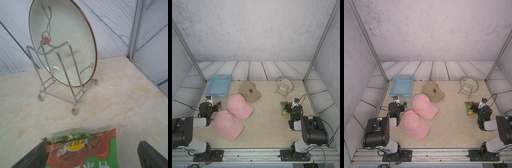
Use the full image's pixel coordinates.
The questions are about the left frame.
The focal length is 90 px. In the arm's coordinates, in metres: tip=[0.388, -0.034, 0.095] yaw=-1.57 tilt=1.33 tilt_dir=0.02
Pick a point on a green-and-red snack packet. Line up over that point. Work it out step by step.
Green-and-red snack packet: at (82, 149)
Where the gripper would land: (95, 155)
Offset right in the picture ≈ -0.019 m
Offset up in the picture ≈ 0.008 m
Picture right, in the arm's axes = (cos(yaw), sin(yaw)) = (cos(-1.57), sin(-1.57)) = (0.001, -1.000)
Picture up, in the arm's axes = (-sin(yaw), cos(yaw)) = (1.000, 0.001)
Move = offset right × picture right + offset up × picture up = -0.019 × (0.001, -1.000) + 0.008 × (1.000, 0.001) = (0.008, 0.019) m
Target = tip + move = (0.388, -0.034) + (0.008, 0.019) = (0.396, -0.015) m
Length of the move = √(0.008² + 0.019²) = 0.021 m
Lined up before moving (within 0.02 m)? 0.021 ≥ 0.02, so no
